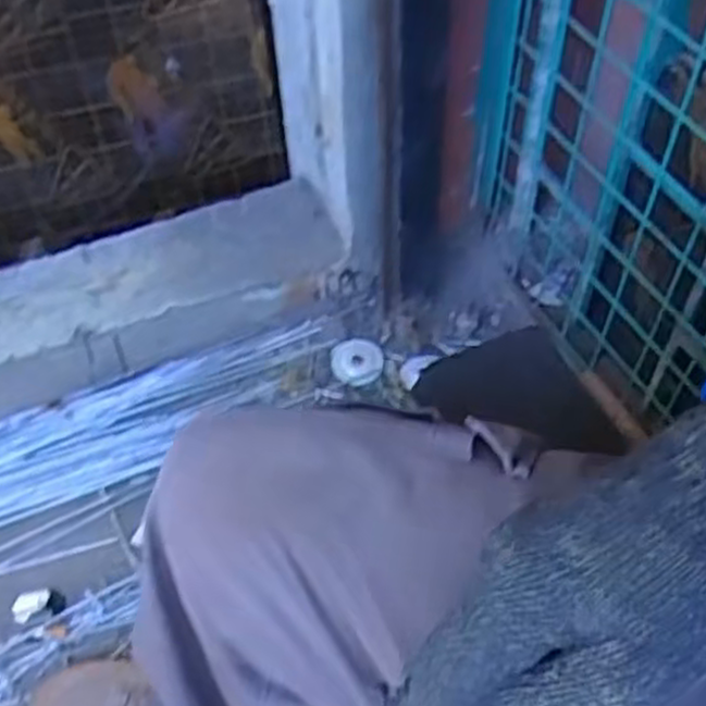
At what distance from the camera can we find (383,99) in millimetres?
847

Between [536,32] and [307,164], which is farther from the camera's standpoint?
[307,164]

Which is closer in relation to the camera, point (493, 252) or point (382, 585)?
point (382, 585)

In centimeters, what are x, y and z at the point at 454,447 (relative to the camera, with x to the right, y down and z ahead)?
(5.0, 4.8, 41.6)

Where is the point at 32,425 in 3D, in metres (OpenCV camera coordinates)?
(-0.371, 0.089, 1.002)

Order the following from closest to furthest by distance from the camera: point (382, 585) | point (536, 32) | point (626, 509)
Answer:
point (626, 509)
point (382, 585)
point (536, 32)

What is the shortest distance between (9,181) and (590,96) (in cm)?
68.6

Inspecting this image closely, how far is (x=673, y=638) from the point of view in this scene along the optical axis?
0.25 metres

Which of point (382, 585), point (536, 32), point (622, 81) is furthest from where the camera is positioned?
point (536, 32)

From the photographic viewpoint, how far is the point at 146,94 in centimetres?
107.2

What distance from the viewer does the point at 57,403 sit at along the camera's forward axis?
1027 millimetres

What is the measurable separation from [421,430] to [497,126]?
0.62 m

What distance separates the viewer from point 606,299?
2.973 ft

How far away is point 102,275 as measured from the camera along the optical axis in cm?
104.6

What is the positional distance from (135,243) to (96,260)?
0.168 ft

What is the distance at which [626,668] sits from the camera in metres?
0.25

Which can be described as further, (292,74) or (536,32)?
(292,74)

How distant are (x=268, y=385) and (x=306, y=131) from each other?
306mm

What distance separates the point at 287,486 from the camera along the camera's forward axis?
397 mm

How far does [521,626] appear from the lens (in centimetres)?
26.3

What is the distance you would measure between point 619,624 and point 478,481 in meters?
0.15

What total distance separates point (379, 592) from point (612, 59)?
586 mm

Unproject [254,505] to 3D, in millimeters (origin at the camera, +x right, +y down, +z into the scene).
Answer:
(-45, 72, 394)
